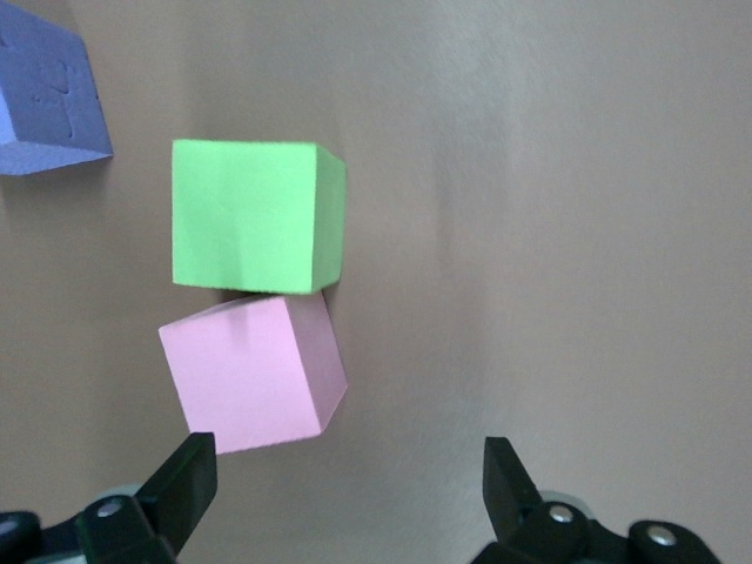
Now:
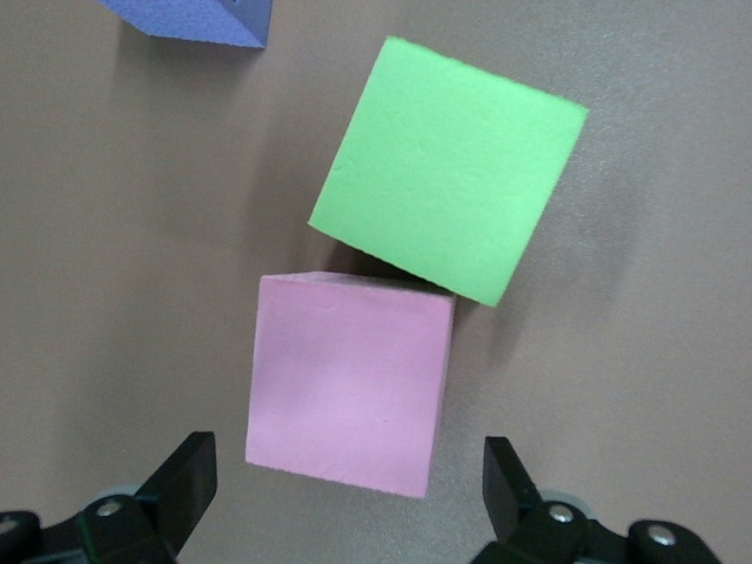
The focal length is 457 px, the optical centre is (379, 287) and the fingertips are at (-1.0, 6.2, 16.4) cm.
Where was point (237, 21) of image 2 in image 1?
[80, 149]
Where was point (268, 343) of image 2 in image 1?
[179, 371]
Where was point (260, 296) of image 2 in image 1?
[162, 341]
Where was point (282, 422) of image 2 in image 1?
[211, 419]
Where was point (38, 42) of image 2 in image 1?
out of view
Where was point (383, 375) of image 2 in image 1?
[262, 364]
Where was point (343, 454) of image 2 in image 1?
[259, 426]
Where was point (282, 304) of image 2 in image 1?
[179, 341]
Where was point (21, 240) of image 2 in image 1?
out of view
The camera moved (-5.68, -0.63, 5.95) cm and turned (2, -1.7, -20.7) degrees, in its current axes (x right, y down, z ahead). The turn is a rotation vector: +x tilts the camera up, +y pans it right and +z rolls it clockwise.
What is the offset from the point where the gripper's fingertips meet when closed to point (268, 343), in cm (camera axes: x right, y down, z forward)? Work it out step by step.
Same point in image 1: (179, 371)
Lens distortion: small
Corrected for the turn = (179, 371) rotated by (-2, 1.7, 20.7) degrees = (175, 313)
Disparity in x = 175 - 268 = -93 px
Pixels from centre = 175 - 379 = -204 px
Depth = (focal length * move right - pixels from centre * move ahead) / disparity = (457 * (-5.68) - (-204) * 5.95) / (-93) = (-2595.76 - (-1213.8)) / (-93) = -1381.96 / (-93) = 14.9 cm
Right of the camera = (x - centre x) * depth / focal length = (268 - 379) * 14.9 / 457 = -3.6 cm
Down from the camera = (y - centre y) * depth / focal length = (343 - 287) * 14.9 / 457 = 1.8 cm
From the fingertips = (right, down, depth) - fingertips = (-3.6, 1.8, 14.9) - (-1.0, 6.2, 16.4) = (-2.6, -4.4, -1.5) cm
Would closing now pinch that exact spot? no
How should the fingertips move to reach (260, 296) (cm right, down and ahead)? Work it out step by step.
Same point in image 1: (162, 341)
Lens distortion: small
Corrected for the turn = (162, 341) rotated by (-2, 1.7, 20.7) degrees = (170, 279)
Disparity in x = 170 - 260 = -90 px
Pixels from centre = 170 - 379 = -209 px
Depth = (focal length * move right - pixels from centre * move ahead) / disparity = (457 * (-5.68) - (-209) * 5.95) / (-90) = (-2595.76 - (-1243.55)) / (-90) = -1352.21 / (-90) = 15.0 cm
Right of the camera = (x - centre x) * depth / focal length = (260 - 379) * 15.0 / 457 = -3.9 cm
Down from the camera = (y - centre y) * depth / focal length = (296 - 287) * 15.0 / 457 = 0.3 cm
From the fingertips = (right, down, depth) - fingertips = (-3.9, 0.3, 15.0) - (-1.0, 6.2, 16.4) = (-2.9, -5.9, -1.4) cm
Would closing now pinch that exact spot? no
